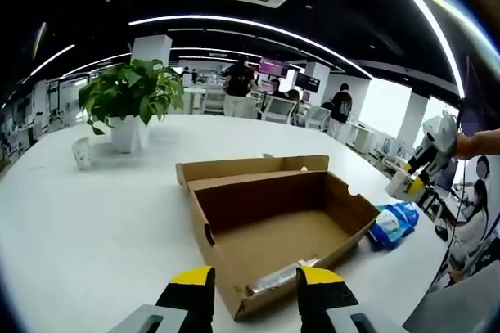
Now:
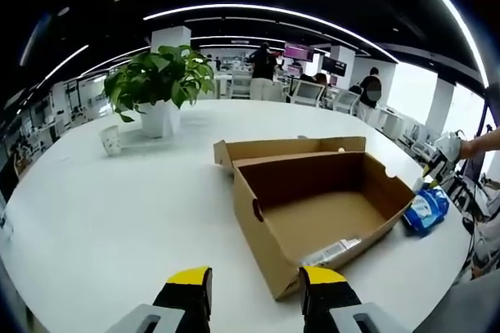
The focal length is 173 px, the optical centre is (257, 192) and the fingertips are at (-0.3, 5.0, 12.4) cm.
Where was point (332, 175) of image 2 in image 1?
[293, 195]
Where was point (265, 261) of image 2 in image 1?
[220, 283]
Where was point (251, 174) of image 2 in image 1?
[206, 198]
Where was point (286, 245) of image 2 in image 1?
[237, 270]
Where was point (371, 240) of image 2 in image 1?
[332, 259]
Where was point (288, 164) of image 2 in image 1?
[246, 186]
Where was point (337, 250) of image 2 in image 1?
[293, 271]
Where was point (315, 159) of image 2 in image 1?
[274, 180]
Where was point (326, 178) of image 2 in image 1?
[287, 198]
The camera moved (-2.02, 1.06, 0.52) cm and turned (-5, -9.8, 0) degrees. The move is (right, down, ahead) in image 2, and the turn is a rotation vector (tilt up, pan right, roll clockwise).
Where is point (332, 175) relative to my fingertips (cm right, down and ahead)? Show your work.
Match in image 1: (293, 195)
Lens distortion: small
Corrected for the turn = (293, 195) rotated by (5, 9.8, 0) degrees = (325, 180)
Parallax in x = 325 − 332 = -7 px, too small to triangulate
Estimated depth ≈ 31.7 cm
Right of the camera ≈ 14.8 cm
Down from the camera ≈ -3.3 cm
Offset = (right, down, depth) − fingertips = (14.8, -3.3, 31.7) − (-0.3, 5.0, 12.4) = (15.1, -8.3, 19.3) cm
Between the fingers? no
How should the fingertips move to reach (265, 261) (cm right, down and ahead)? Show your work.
Match in image 1: (220, 283)
Lens distortion: too large to triangulate
Estimated depth ≈ 18.3 cm
Right of the camera ≈ 0.9 cm
Down from the camera ≈ 7.7 cm
Offset = (right, down, depth) − fingertips = (0.9, 7.7, 18.3) − (-0.3, 5.0, 12.4) = (1.2, 2.7, 5.9) cm
Between the fingers? no
